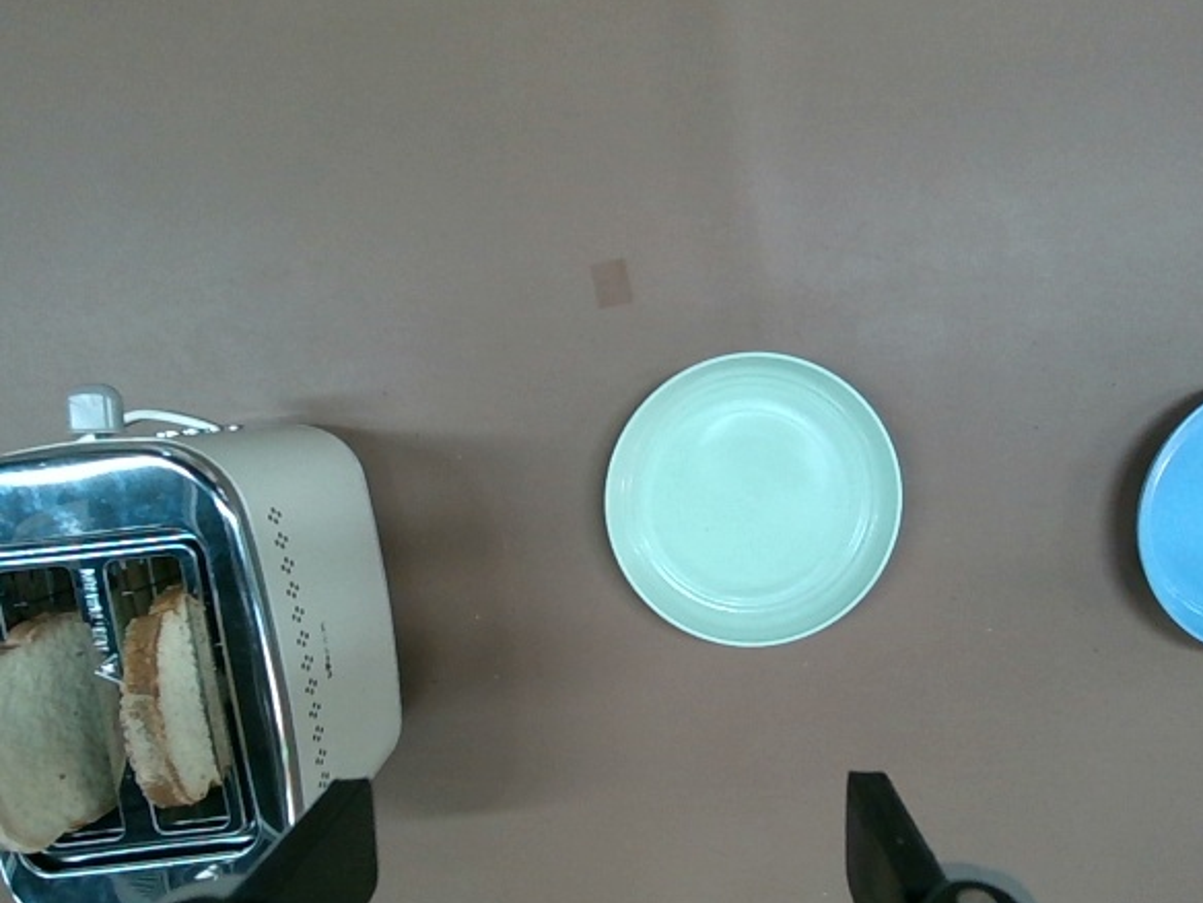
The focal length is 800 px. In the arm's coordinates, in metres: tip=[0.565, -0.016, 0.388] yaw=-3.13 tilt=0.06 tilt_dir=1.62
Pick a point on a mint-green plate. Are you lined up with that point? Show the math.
Mint-green plate: at (752, 487)
Going straight down, the gripper lands at: (649, 501)
Error right in the image ≈ 0.071 m
Error up in the image ≈ 0.007 m
Image right, in the arm's axes = (cos(yaw), sin(yaw)) = (cos(-3.13), sin(-3.13)) = (-1.000, -0.012)
Image up, in the arm's axes = (-sin(yaw), cos(yaw)) = (0.012, -1.000)
Move = error right × image right + error up × image up = 0.071 × (-1.000, -0.012) + 0.007 × (0.012, -1.000) = (-0.071, -0.008) m
Target = tip + move = (0.565, -0.016) + (-0.071, -0.008) = (0.494, -0.024) m
Distance to move = √((-0.071)² + (-0.008)²) = 0.071 m
Lined up (within 0.02 m)? 0.071 ≥ 0.02, so no
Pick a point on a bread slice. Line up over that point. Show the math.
Bread slice: at (62, 749)
Going straight down, the gripper lands at: (649, 501)
Error right in the image ≈ -0.282 m
Error up in the image ≈ -0.087 m
Image right, in the arm's axes = (cos(yaw), sin(yaw)) = (cos(-3.13), sin(-3.13)) = (-1.000, -0.012)
Image up, in the arm's axes = (-sin(yaw), cos(yaw)) = (0.012, -1.000)
Move = error right × image right + error up × image up = -0.282 × (-1.000, -0.012) + (-0.087) × (0.012, -1.000) = (0.281, 0.090) m
Target = tip + move = (0.565, -0.016) + (0.281, 0.090) = (0.846, 0.074) m
Distance to move = √(0.281² + 0.090²) = 0.295 m
Lined up before moving (within 0.02 m)? 0.295 ≥ 0.02, so no
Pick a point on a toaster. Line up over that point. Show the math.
Toaster: at (254, 518)
Going straight down, the gripper lands at: (649, 501)
Error right in the image ≈ -0.191 m
Error up in the image ≈ 0.020 m (measured in the arm's xy plane; from this camera angle, the point appears below the landing spot)
Image right, in the arm's axes = (cos(yaw), sin(yaw)) = (cos(-3.13), sin(-3.13)) = (-1.000, -0.012)
Image up, in the arm's axes = (-sin(yaw), cos(yaw)) = (0.012, -1.000)
Move = error right × image right + error up × image up = -0.191 × (-1.000, -0.012) + 0.020 × (0.012, -1.000) = (0.191, -0.018) m
Target = tip + move = (0.565, -0.016) + (0.191, -0.018) = (0.756, -0.034) m
Distance to move = √(0.191² + (-0.018)²) = 0.192 m
Lined up before moving (within 0.02 m)? 0.192 ≥ 0.02, so no
